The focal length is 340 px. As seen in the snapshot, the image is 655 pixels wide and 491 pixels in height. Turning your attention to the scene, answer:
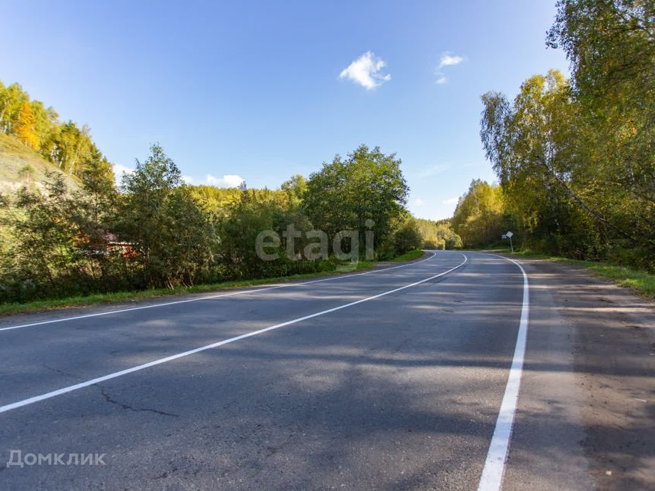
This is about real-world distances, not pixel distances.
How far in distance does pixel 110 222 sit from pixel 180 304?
5.78m

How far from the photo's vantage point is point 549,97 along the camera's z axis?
23.7 meters

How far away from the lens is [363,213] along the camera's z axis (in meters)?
32.2

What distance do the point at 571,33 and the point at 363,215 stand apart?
74.2ft

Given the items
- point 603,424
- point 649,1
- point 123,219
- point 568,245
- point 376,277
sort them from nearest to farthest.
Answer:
point 603,424 → point 649,1 → point 123,219 → point 376,277 → point 568,245

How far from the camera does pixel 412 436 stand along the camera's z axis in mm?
2901

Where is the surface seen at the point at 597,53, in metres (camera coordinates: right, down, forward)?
(7.71, -5.51, 10.13)

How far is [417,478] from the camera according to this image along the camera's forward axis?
238 cm

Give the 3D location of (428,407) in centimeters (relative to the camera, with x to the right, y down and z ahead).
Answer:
(99, 159, 342)

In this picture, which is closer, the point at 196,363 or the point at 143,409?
the point at 143,409

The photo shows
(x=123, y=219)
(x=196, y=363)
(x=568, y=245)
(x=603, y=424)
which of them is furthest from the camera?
(x=568, y=245)

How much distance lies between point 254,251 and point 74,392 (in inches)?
583

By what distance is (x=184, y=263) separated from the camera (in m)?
14.5

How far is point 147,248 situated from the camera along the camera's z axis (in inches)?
539

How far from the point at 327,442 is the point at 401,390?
130cm

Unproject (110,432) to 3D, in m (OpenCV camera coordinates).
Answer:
(-1.87, 1.61, 2.90)

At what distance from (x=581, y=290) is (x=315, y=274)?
1183 cm

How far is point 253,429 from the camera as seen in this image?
2984mm

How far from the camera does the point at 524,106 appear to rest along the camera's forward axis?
25249 millimetres

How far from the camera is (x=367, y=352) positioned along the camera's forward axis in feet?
16.9

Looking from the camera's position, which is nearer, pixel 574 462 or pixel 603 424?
pixel 574 462

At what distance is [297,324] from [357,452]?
4.35 meters

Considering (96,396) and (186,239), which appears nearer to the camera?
(96,396)
